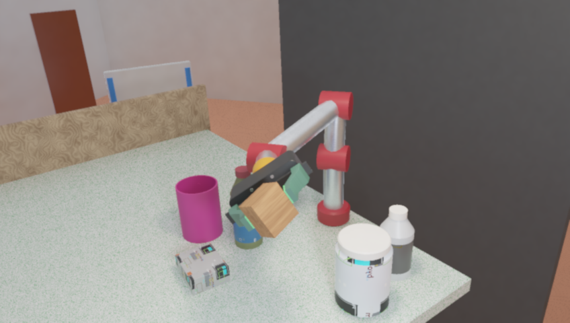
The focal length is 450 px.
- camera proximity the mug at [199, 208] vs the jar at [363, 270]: jar
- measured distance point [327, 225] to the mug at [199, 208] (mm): 269
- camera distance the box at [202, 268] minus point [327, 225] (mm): -162
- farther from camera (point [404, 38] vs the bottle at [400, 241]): point [404, 38]
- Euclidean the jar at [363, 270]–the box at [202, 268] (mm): 289
